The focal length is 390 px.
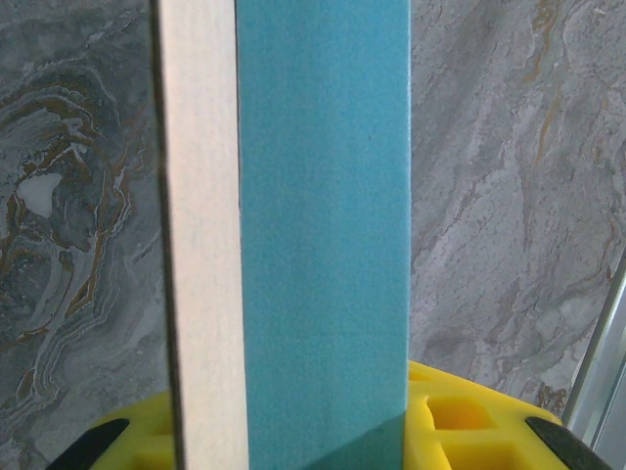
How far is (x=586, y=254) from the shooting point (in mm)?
202

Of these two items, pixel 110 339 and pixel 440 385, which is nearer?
pixel 440 385

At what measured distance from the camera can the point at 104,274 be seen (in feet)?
0.61

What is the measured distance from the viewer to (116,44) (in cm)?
17.7

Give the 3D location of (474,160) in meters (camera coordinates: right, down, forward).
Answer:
(0.080, -0.038, 0.194)

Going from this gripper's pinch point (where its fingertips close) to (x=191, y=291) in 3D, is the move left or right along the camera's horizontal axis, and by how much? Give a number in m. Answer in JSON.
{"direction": "left", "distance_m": 0.016}

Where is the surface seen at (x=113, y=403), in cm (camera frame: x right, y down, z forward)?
(-10.2, 8.4, 19.0)

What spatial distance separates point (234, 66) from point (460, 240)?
0.560 ft

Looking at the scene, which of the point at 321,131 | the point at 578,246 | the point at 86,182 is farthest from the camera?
the point at 578,246

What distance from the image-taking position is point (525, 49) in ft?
0.63

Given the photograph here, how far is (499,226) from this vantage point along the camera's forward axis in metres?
0.20

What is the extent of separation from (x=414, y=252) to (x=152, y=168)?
5.31 inches

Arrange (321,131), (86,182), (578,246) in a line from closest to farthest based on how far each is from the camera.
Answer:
(321,131), (86,182), (578,246)

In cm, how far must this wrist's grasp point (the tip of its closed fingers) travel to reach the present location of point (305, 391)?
3.6

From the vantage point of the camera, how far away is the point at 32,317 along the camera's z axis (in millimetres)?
184

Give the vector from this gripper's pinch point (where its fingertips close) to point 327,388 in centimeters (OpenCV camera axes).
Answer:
(0.0, -1.2, -3.4)

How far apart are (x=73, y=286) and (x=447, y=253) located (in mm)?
186

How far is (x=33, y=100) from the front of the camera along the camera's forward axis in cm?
17.6

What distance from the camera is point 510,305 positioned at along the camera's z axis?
20.2 centimetres

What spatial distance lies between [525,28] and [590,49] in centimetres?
3.6

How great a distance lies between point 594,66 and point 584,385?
0.17 m

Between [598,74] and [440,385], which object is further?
[598,74]

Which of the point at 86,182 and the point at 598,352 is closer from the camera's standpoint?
the point at 86,182

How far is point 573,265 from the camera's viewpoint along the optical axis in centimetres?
20.2

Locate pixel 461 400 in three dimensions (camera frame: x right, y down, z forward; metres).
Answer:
(0.026, 0.030, 0.070)

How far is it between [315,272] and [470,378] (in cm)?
18.2

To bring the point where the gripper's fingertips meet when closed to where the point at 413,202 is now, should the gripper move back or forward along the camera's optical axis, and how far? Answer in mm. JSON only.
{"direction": "forward", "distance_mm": 100}
